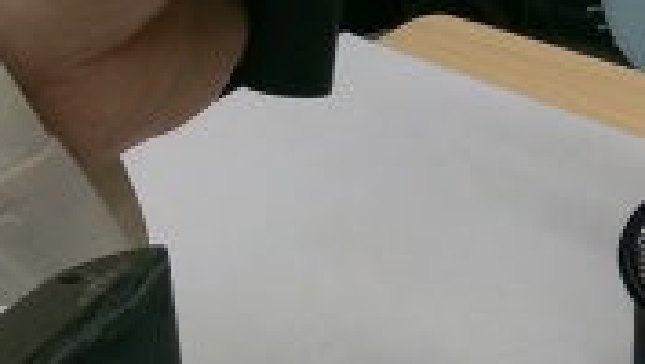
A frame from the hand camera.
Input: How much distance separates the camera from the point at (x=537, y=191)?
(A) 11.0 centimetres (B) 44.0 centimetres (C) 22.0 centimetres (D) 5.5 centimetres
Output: B
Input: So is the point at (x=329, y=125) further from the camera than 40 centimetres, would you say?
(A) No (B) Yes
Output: B
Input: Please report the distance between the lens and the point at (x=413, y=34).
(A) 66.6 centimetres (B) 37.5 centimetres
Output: A
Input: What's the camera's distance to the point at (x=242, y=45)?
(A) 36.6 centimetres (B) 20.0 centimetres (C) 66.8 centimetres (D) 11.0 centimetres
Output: B
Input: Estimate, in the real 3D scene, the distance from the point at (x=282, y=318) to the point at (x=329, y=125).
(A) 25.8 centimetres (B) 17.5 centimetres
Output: B
